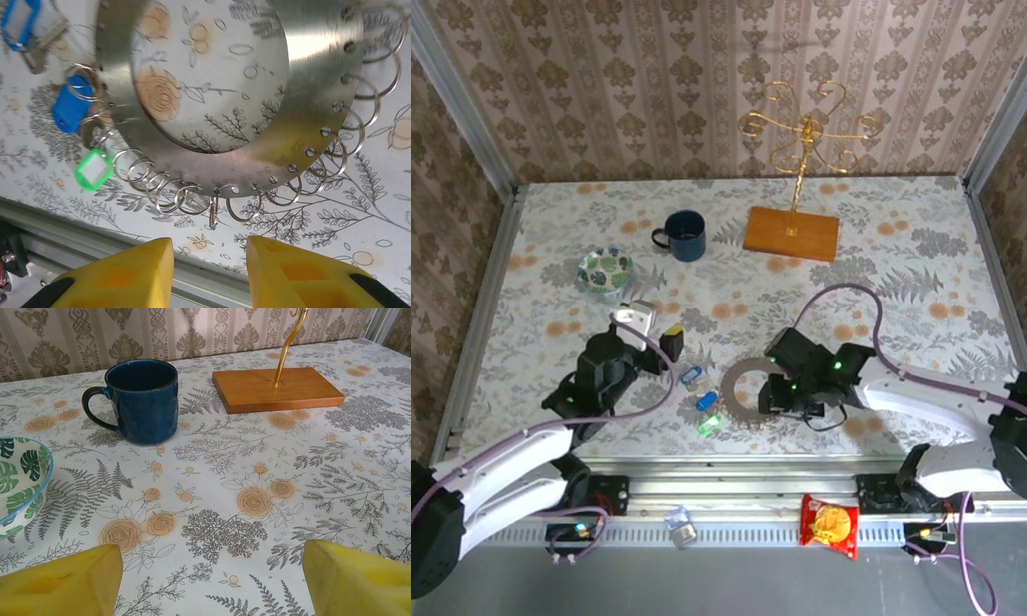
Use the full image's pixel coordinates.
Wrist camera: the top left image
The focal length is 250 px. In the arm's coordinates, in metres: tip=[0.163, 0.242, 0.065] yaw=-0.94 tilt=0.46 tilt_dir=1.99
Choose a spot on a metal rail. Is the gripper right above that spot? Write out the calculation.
Metal rail: at (77, 247)
Where the gripper would land: (248, 192)
Offset right in the image ≈ -0.168 m
Offset up in the image ≈ -0.099 m
Image right, in the arm's axes = (cos(yaw), sin(yaw)) = (cos(-0.94), sin(-0.94)) = (0.590, -0.808)
Image up, in the arm's axes = (-sin(yaw), cos(yaw)) = (0.808, 0.590)
Move = offset right · image right + offset up · image up = -0.168 · (0.590, -0.808) + (-0.099) · (0.808, 0.590) = (-0.179, 0.077) m
New position = tip + move = (0.163, 0.242) + (-0.179, 0.077) = (-0.016, 0.319) m
Distance to move = √((-0.179)² + 0.077²) = 0.195 m
Lined up (within 0.02 m)? 0.195 ≥ 0.02, so no
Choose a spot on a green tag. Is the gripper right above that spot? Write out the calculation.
Green tag: at (91, 172)
Where the gripper would land: (248, 192)
Offset right in the image ≈ -0.121 m
Offset up in the image ≈ -0.010 m, ignoring height (the point only appears above the landing spot because of the viewpoint)
Image right, in the arm's axes = (cos(yaw), sin(yaw)) = (cos(-0.94), sin(-0.94)) = (0.590, -0.808)
Image up, in the arm's axes = (-sin(yaw), cos(yaw)) = (0.808, 0.590)
Move = offset right · image right + offset up · image up = -0.121 · (0.590, -0.808) + (-0.010) · (0.808, 0.590) = (-0.079, 0.092) m
New position = tip + move = (0.163, 0.242) + (-0.079, 0.092) = (0.084, 0.334) m
Distance to move = √((-0.079)² + 0.092²) = 0.121 m
Lined up (within 0.02 m)? 0.121 ≥ 0.02, so no
